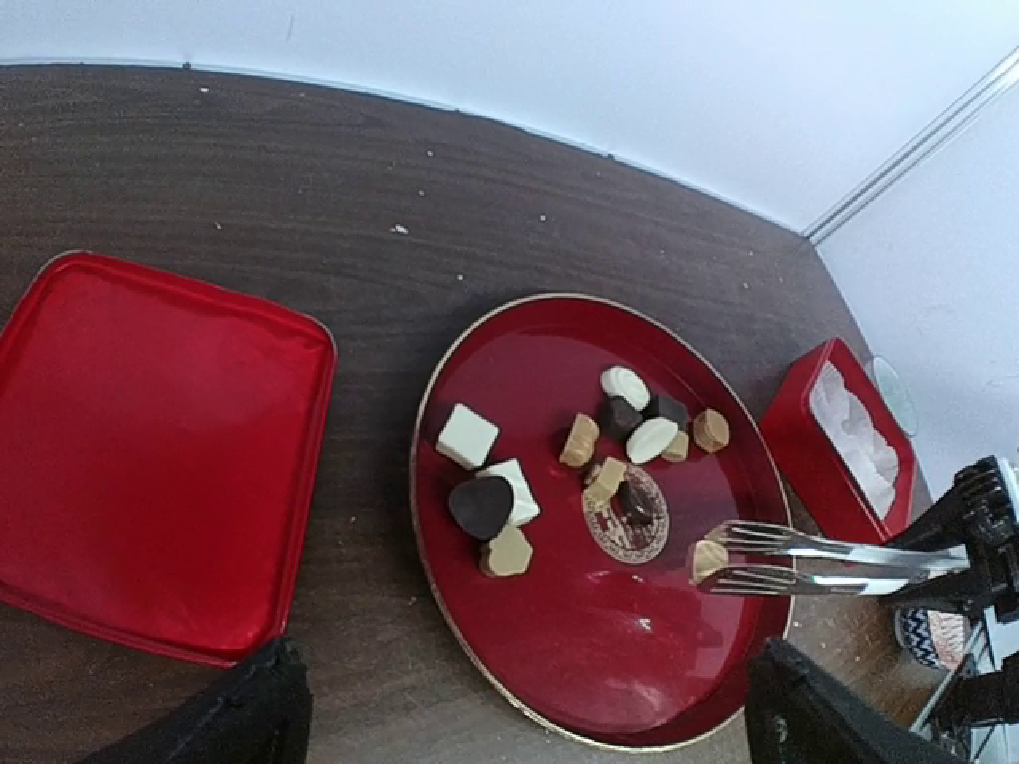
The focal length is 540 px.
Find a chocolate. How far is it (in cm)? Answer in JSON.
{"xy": [483, 500], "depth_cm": 26.5}
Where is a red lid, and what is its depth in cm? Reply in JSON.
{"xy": [164, 397], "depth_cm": 22.7}
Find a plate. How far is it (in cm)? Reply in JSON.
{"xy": [602, 643], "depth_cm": 28.2}
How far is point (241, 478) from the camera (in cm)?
23.0
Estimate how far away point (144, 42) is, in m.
0.312
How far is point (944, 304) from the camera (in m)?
0.656
